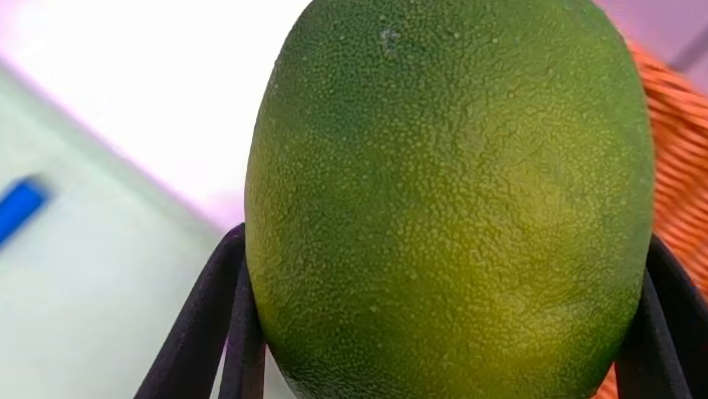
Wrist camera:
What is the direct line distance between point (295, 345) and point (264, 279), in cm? approx 1.1 centimeters
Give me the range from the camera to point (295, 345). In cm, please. It's about 9.5 centimeters away.
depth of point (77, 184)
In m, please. The camera is 0.327 meters from point (77, 184).
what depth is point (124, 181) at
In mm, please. 329 millimeters.
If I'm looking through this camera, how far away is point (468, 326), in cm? Roughly 8.3 centimeters from the viewpoint.
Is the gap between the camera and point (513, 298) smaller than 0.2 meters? yes
